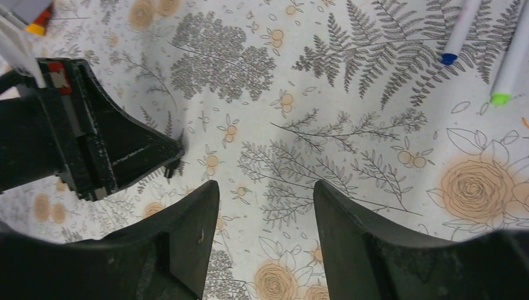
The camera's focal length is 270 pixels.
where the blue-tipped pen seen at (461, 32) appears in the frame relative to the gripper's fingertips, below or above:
above
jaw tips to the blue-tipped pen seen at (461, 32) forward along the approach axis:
9.8 cm
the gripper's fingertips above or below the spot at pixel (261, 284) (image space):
above
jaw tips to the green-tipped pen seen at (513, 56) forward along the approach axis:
7.5 cm
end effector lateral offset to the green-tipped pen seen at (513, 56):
right: 15.8 cm
